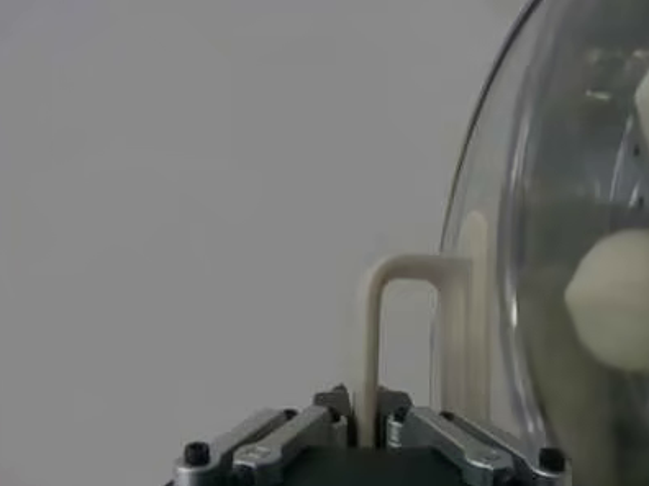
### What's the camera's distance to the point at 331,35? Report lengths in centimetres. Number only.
54.9

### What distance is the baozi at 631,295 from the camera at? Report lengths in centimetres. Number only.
26.1

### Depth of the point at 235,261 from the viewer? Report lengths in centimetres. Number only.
48.5

